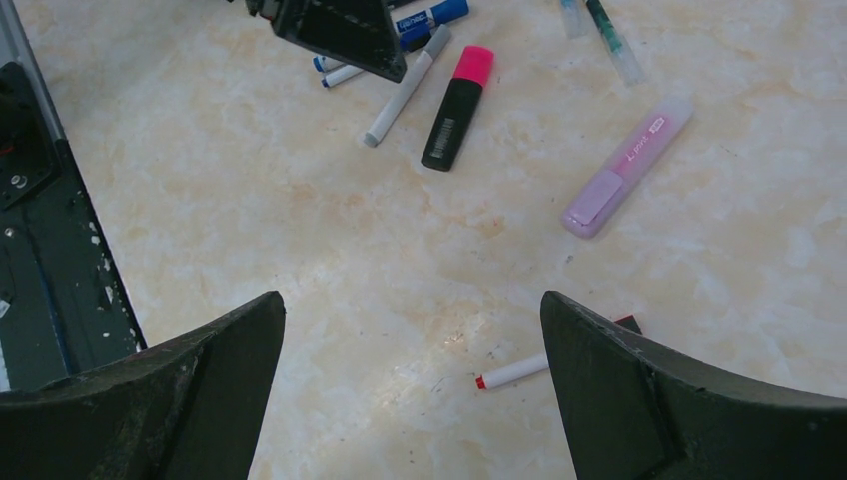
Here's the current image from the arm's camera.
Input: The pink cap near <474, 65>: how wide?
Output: roughly 0.026 m
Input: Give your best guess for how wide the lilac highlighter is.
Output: My estimate is 0.024 m.
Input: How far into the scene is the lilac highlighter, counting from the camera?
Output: Roughly 0.282 m from the viewpoint.
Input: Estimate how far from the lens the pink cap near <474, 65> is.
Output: Roughly 0.339 m from the viewpoint.
